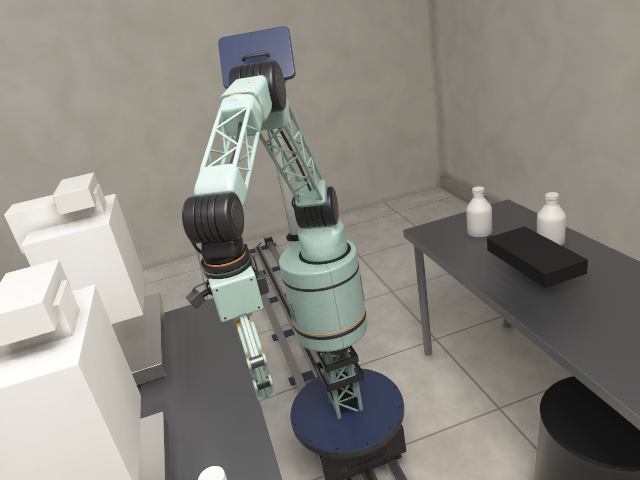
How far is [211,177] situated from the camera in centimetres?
90.5

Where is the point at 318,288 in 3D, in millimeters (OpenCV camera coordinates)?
(-5, 170, 1780)

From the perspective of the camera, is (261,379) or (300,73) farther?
(300,73)

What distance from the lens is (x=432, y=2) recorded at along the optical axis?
4.309 metres

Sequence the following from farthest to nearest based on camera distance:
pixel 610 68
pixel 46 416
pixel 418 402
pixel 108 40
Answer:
pixel 108 40, pixel 610 68, pixel 418 402, pixel 46 416

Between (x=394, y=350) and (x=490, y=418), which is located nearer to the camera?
(x=490, y=418)

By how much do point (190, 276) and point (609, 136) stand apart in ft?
10.219

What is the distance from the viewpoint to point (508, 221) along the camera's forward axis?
7.890ft

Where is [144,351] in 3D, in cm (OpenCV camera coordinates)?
(-56.3, 35.8, 163.2)

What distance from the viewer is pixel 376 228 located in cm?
438.8

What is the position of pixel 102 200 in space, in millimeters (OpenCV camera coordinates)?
(-675, -123, 1578)

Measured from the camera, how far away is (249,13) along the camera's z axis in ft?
12.896

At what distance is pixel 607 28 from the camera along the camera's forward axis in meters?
2.728

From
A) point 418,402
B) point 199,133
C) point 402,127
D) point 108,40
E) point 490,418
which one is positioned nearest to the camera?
point 490,418

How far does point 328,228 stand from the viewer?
1.802 metres

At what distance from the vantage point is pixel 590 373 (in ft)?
4.784

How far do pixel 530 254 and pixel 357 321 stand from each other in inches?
27.40

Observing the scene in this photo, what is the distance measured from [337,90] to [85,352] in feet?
12.451

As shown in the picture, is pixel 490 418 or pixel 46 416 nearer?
pixel 46 416

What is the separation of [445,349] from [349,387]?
91.1cm

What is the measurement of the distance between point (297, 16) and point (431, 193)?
6.606 ft

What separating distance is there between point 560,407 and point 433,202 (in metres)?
3.047

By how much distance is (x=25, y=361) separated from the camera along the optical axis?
0.880m
